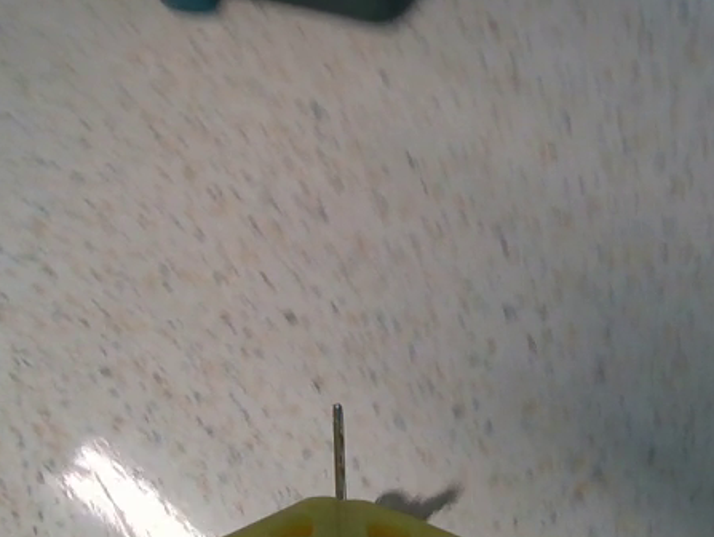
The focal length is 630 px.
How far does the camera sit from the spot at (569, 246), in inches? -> 7.8
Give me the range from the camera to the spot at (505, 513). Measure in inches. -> 7.2
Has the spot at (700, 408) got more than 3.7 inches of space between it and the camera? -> Yep
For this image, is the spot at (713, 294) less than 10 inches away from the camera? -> Yep
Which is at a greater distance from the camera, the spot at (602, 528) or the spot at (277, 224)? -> spot at (277, 224)
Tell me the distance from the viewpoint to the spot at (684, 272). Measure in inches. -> 7.5
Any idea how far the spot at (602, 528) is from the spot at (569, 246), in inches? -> 3.3
